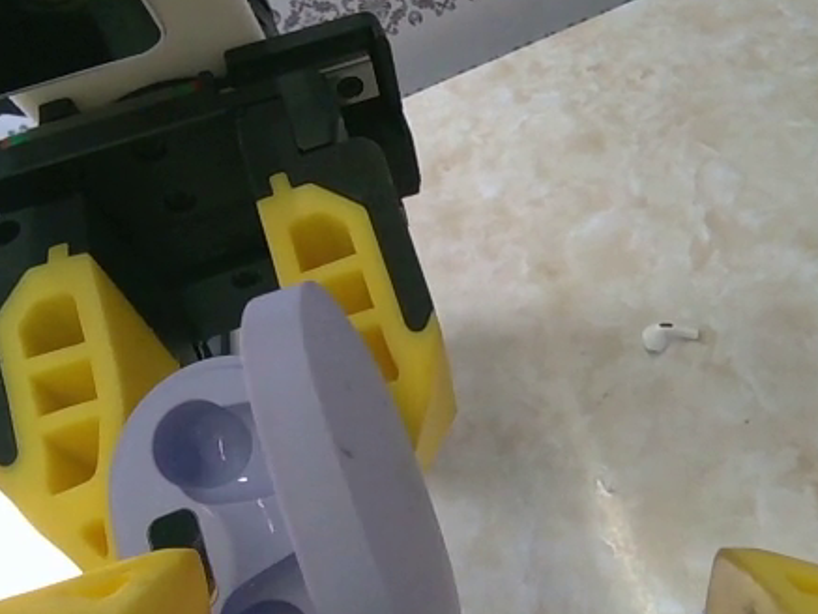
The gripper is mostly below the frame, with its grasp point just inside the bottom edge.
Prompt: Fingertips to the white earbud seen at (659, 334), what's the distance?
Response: 37.0 centimeters

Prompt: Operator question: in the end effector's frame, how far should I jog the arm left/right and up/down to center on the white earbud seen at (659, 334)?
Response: right by 12.4 centimeters and down by 13.3 centimeters

